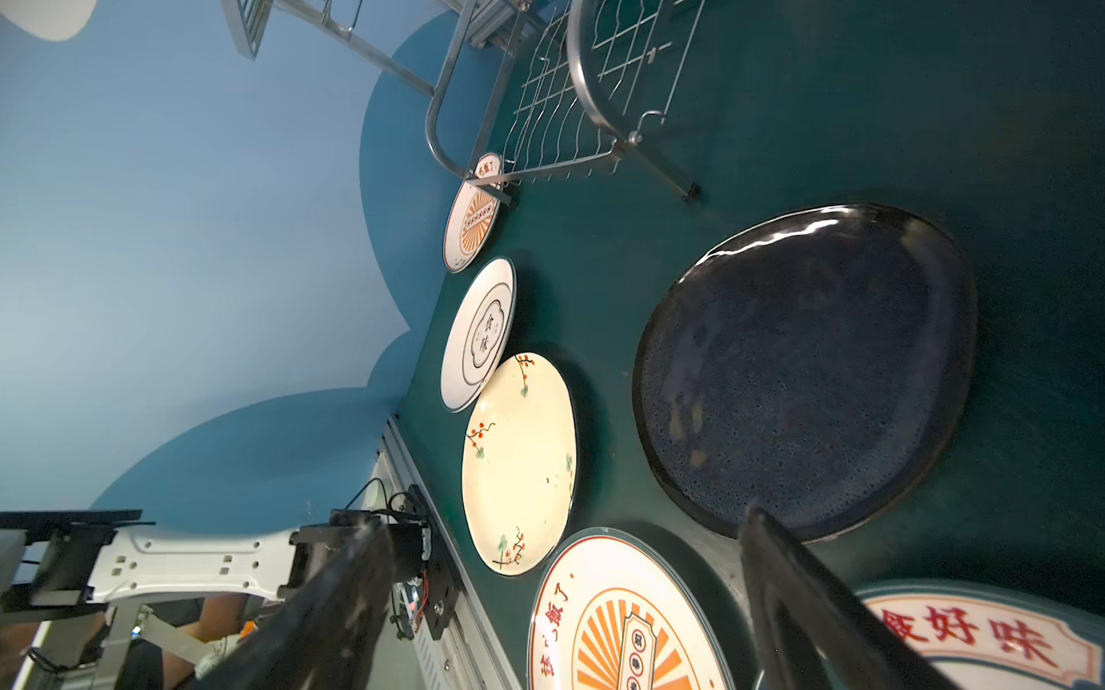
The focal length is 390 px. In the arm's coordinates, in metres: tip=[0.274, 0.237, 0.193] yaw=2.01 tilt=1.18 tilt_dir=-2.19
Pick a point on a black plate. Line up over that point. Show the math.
Black plate: pixel (807, 346)
Going straight down, the gripper lands at: (809, 529)
Offset right in the image: about 0.023 m
Offset up in the image: about 0.086 m
Image right, in the arm's axes = (cos(yaw), sin(yaw)) = (cos(2.01), sin(2.01)) = (-0.425, 0.905)
Image up, in the arm's axes = (-sin(yaw), cos(yaw)) = (-0.905, -0.425)
Move = offset right * image right + offset up * image up = 0.023 * (-0.425, 0.905) + 0.086 * (-0.905, -0.425) = (-0.088, -0.016) m
Target = tip + move = (0.274, 0.237) + (-0.088, -0.016) = (0.186, 0.221) m
Length of the move = sqrt((-0.088)^2 + (-0.016)^2) = 0.089 m
Lined up before moving (within 0.02 m)? 0.089 >= 0.02, so no
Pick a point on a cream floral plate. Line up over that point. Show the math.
Cream floral plate: pixel (519, 444)
Going straight down, the gripper lands at: (809, 529)
Offset right in the image: about -0.260 m
Offset up in the image: about 0.074 m
Image right, in the arm's axes = (cos(yaw), sin(yaw)) = (cos(2.01), sin(2.01)) = (-0.425, 0.905)
Image up, in the arm's axes = (-sin(yaw), cos(yaw)) = (-0.905, -0.425)
Move = offset right * image right + offset up * image up = -0.260 * (-0.425, 0.905) + 0.074 * (-0.905, -0.425) = (0.044, -0.267) m
Target = tip + move = (0.274, 0.237) + (0.044, -0.267) = (0.318, -0.030) m
Length of the move = sqrt(0.044^2 + (-0.267)^2) = 0.271 m
Lined up before moving (within 0.02 m)? 0.271 >= 0.02, so no
